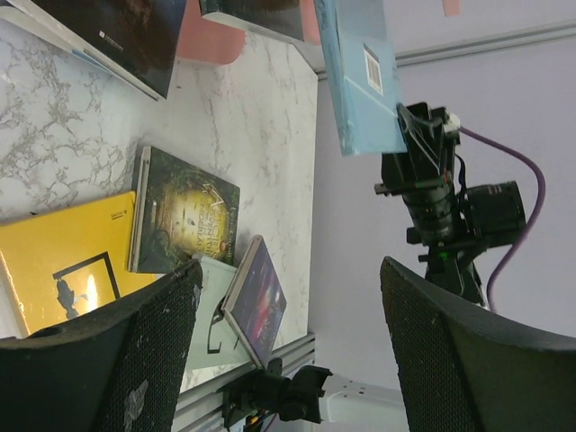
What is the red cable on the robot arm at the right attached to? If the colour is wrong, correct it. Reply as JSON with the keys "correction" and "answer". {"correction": "The cable is purple, not red.", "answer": "It is attached to the black robot arm."}
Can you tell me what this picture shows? It shows a view from a robot's wrist of several books on a pale marbled surface, with the black gripper fingers in front and another black robot arm at the right.
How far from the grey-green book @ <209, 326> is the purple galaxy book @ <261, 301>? 5.3 inches
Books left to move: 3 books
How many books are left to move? There are 3 books left to move.
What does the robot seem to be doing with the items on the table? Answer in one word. Sorting
